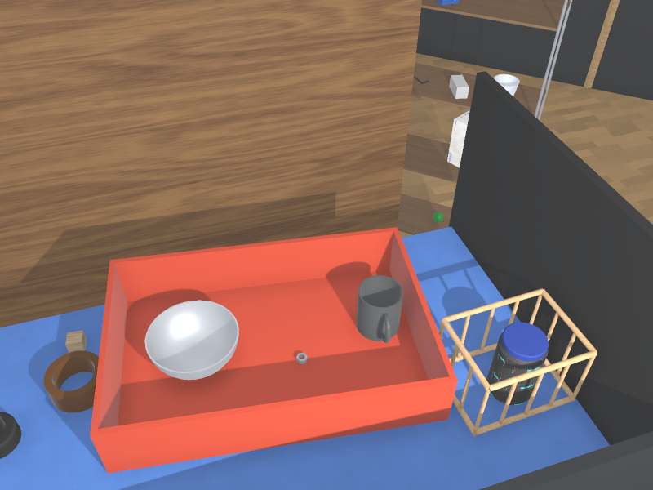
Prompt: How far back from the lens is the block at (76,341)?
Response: 122 cm.

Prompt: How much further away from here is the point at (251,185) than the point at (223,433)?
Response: 63 cm.

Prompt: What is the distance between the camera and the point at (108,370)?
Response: 109 cm.

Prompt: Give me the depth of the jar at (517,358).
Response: 106 cm.

